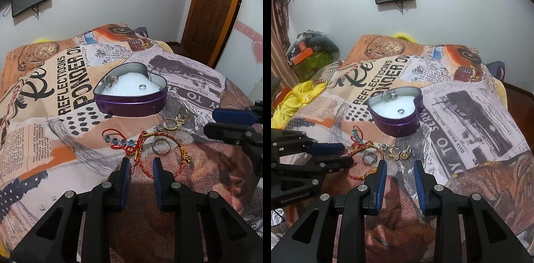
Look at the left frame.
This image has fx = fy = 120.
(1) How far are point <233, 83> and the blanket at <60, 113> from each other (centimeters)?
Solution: The distance is about 40 centimeters.
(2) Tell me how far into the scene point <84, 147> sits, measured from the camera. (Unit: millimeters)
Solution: Depth: 135 millimeters.
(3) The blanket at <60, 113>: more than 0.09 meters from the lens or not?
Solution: yes
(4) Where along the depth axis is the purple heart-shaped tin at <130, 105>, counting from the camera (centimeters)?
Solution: Around 15 centimeters.
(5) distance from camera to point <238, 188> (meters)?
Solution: Roughly 0.09 meters.
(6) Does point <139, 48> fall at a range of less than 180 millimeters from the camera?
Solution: no
